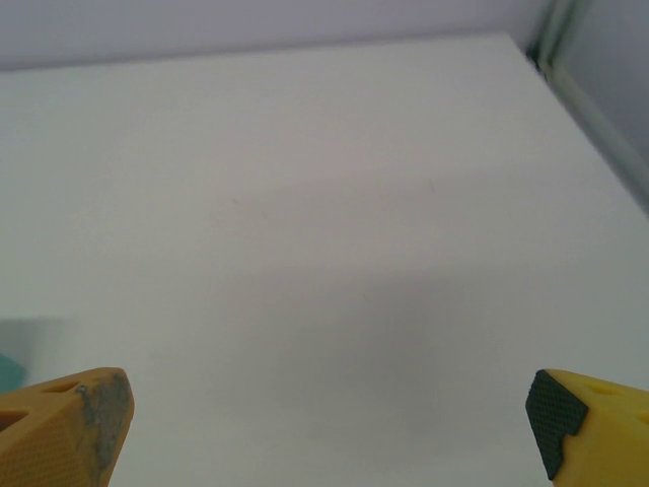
- I need to line up with the paper box at pixel (6, 368). How far sideways?
- It's 19.3 cm to the left.
- Would the gripper still be short of the paper box at pixel (6, 368) after advancing 6.5 cm in the direction it points?
- yes
